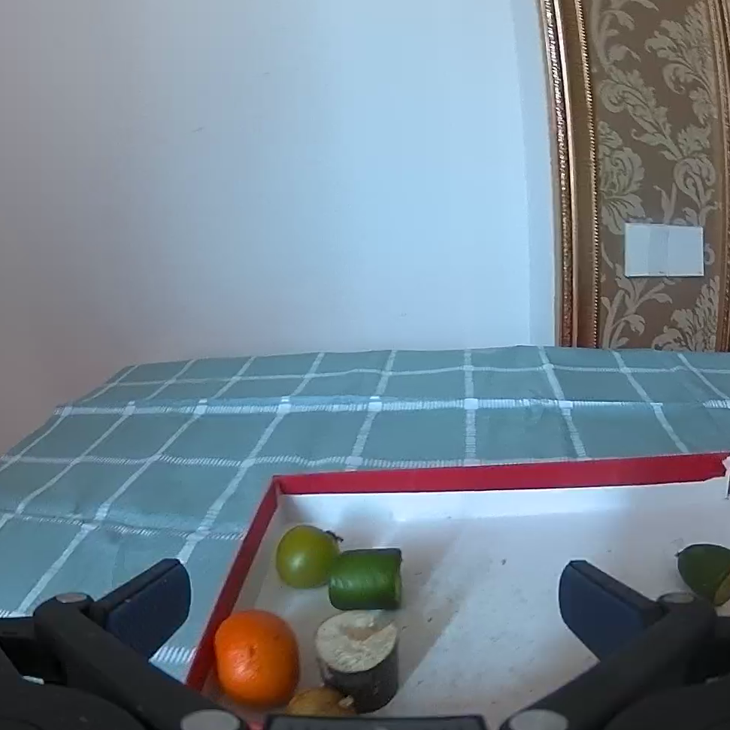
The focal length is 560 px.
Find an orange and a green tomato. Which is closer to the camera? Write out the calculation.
Orange: at (257, 657), depth ≈ 20.9 cm
Green tomato: at (306, 555), depth ≈ 28.7 cm
Compare the depths: 20.9 < 28.7
Closer: orange
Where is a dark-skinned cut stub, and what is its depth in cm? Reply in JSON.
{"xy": [358, 661], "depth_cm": 21.0}
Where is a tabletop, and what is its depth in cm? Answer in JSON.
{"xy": [466, 419], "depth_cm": 49.1}
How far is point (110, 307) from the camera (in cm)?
81.8
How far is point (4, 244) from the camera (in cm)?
74.3
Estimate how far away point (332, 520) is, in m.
0.351
